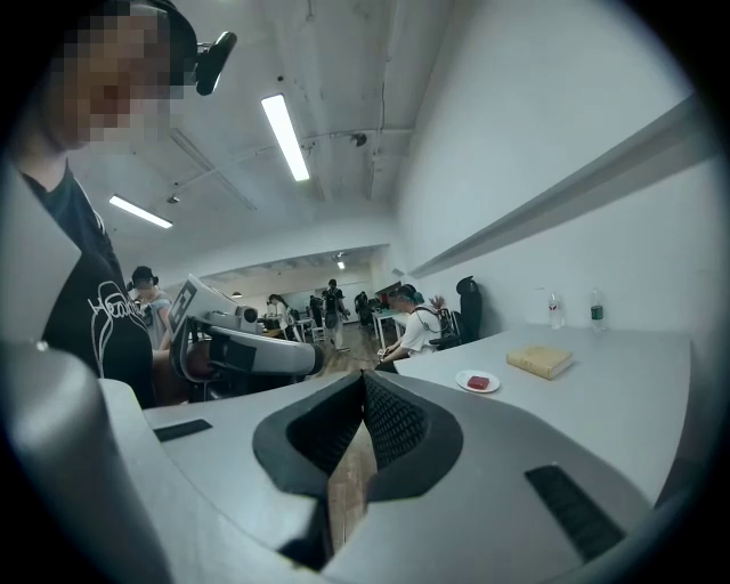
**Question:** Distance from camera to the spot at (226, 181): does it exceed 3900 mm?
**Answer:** Nope.

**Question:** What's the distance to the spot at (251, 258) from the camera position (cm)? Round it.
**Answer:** 301 cm.

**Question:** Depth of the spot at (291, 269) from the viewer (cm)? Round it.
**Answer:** 480 cm.

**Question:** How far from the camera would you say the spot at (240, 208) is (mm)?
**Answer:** 2974 mm.

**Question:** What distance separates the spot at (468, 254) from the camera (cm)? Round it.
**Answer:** 155 cm.

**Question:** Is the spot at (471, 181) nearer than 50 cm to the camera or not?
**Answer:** Nope.

